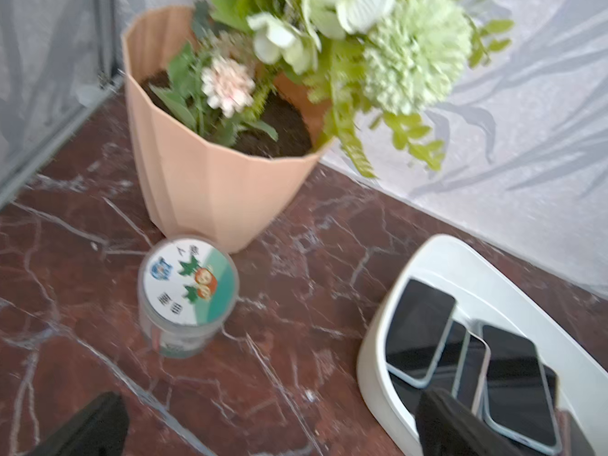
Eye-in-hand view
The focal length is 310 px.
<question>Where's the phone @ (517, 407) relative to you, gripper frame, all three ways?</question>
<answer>Right by 29.7 cm / down by 25.4 cm / forward by 17.7 cm</answer>
